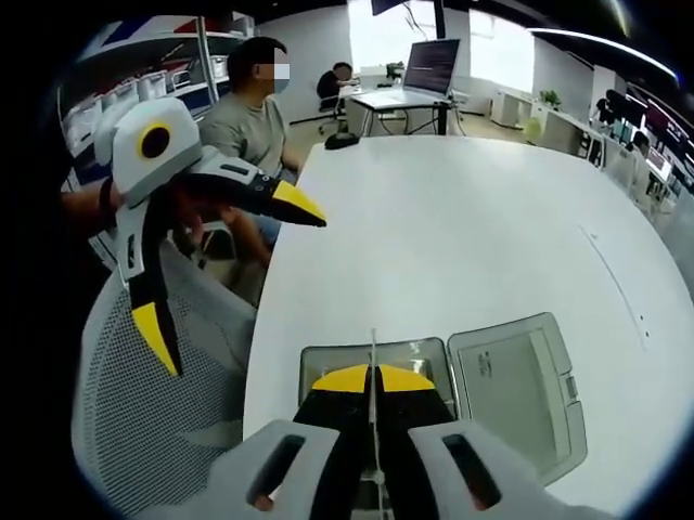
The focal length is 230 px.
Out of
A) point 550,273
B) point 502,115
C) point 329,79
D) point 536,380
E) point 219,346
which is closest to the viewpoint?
point 536,380

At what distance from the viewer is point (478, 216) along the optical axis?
1.110ft

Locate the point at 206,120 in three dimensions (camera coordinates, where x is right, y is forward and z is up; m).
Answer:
(-0.499, 0.483, 0.452)

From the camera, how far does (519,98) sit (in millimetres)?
2578

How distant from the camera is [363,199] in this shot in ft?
1.272

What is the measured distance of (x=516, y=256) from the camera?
0.908ft

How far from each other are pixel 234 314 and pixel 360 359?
16.3cm

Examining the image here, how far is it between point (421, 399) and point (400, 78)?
281.9 cm

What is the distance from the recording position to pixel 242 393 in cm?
20.7

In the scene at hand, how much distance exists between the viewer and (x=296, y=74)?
297.1 centimetres

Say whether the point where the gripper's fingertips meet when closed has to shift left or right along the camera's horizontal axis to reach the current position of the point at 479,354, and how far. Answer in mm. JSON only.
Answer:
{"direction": "right", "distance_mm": 86}

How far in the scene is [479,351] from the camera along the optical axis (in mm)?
167

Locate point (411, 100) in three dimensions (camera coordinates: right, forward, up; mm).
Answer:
(151, 593, 532)

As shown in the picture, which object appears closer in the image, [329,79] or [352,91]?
[352,91]

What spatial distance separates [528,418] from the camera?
11.8 centimetres

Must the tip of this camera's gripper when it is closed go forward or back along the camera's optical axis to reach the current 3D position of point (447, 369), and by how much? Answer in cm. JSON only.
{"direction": "forward", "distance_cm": 3.1}

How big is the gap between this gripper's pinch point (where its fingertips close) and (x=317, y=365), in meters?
0.069

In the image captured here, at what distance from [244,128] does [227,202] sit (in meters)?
0.661

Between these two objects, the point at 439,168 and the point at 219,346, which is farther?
the point at 439,168

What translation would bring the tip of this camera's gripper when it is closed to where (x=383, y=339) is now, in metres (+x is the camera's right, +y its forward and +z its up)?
(0.007, 0.095, -0.021)

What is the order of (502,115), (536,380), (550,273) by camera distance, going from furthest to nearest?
(502,115)
(550,273)
(536,380)

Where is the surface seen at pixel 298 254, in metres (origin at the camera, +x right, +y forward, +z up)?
(-0.093, 0.313, 0.014)

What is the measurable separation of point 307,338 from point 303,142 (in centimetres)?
345.6

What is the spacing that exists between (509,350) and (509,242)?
196 mm

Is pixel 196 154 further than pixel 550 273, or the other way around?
pixel 550 273

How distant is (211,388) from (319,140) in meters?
3.424

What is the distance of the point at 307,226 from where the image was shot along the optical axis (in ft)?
1.157
